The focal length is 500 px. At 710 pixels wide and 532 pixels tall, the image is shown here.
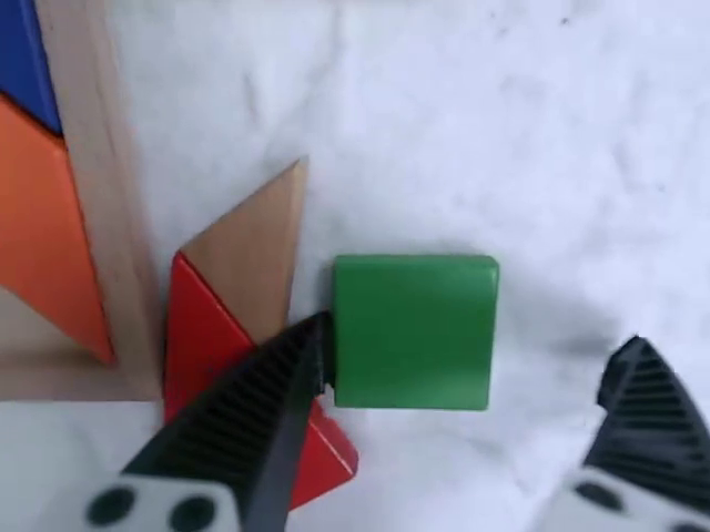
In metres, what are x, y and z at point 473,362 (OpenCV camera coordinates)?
(0.026, 0.022, 0.105)

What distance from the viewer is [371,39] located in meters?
0.101

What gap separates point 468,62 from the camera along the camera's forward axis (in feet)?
0.328

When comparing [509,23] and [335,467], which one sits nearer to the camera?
[509,23]

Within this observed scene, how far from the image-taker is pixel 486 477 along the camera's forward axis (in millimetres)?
127

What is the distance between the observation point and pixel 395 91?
0.103m

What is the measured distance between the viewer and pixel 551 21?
0.096 metres

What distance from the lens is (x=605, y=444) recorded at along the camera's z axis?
3.32 inches

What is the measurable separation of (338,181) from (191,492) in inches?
2.57

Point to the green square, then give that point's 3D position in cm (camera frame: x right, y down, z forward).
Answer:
[412, 330], at (1.3, 1.5, 10.5)

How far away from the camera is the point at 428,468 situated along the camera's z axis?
12.8cm

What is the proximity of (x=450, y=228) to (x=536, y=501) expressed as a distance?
0.075 m

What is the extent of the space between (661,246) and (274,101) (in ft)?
0.284

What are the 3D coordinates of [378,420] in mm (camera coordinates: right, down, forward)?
(7, 40, 125)

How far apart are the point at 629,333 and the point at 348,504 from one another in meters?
0.082

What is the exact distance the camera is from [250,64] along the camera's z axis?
0.105 metres
